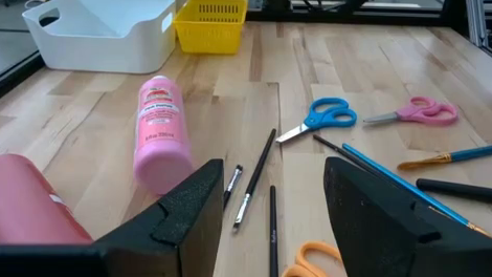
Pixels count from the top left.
Would the pink tube at pixel column 22, row 212 have to shift right in the image to move horizontally toward the blue scissors at pixel column 319, row 120?
Answer: yes
If a scanner swept across the photo starting from its left edge, which would it reach first, the pink tube at pixel column 22, row 212 or the orange scissors at pixel column 303, row 271?
Answer: the pink tube
If y grows downward from the top of the photo, does the blue scissors at pixel column 319, row 120 have a smaller y than the pink tube at pixel column 22, row 212?
Answer: yes
If the camera moved only as far as the blue scissors at pixel column 319, row 120 is away, would it still fall short of the orange scissors at pixel column 303, row 271?
Answer: no
In pixel coordinates with the origin at the top-left and y increasing downward, which has the larger y value: the orange scissors at pixel column 303, row 271 or the pink tube at pixel column 22, row 212?
Answer: the orange scissors
To get the pink tube at pixel column 22, row 212 sharp after focusing on the blue scissors at pixel column 319, row 120, would the focus have to move closer in?
Answer: yes
